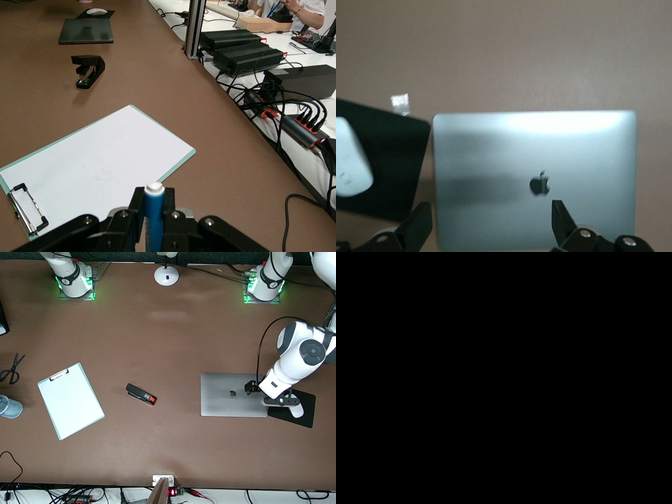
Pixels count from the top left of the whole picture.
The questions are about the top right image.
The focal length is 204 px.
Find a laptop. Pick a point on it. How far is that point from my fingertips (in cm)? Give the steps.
Where the fingertips would meet: at (493, 204), depth ≈ 16.4 cm
Laptop: at (534, 179), depth ≈ 30.4 cm
Forward = object depth - fingertip depth = 30.4 - 16.4 = 14.0 cm
Right of the fingertips ≈ 5.3 cm
Down from the fingertips ≈ 1.4 cm
Straight-line distance = √(forward² + right² + down²) = √(14.0² + 5.3² + 1.4²) = 15.0 cm
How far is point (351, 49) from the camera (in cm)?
28.8
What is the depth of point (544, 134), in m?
0.302
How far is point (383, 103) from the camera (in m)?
0.294
